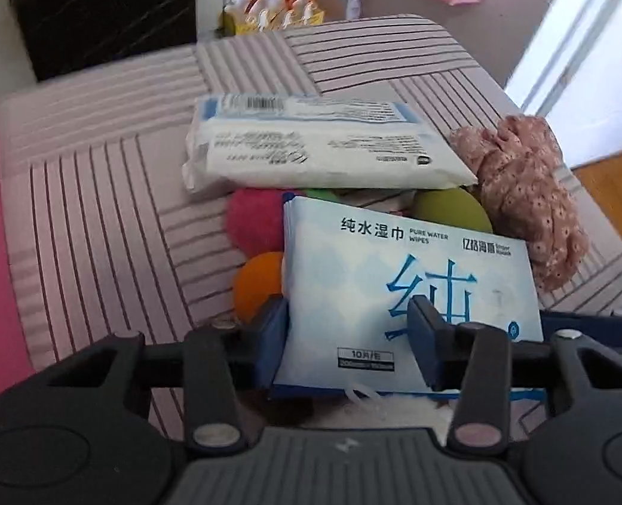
How far is the blue wipes pack seen at (402,288) from where the picture was taken? Reply in plain English.
Answer: Estimated at 156 mm.
Verify: the point at (441,57) has smaller depth from the camera than the white pack seen at (322,150). Return a boolean.
Answer: False
Depth of the point at (609,333) from the viewer? Reply in plain English.
Answer: I'd estimate 168 mm.
For the log: distance between the white pack seen at (322,150) and the blue wipes pack seen at (402,288)? Reply in plain English.
Answer: I'd say 75 mm.
